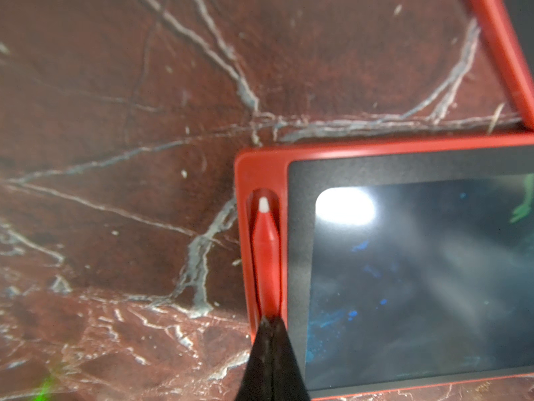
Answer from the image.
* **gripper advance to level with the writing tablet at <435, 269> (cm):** 0.5
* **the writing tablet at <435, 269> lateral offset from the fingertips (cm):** 6.5 right
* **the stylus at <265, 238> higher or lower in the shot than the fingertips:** higher
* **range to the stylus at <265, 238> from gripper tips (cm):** 4.5
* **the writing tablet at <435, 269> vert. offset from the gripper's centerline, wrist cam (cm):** 2.5 up
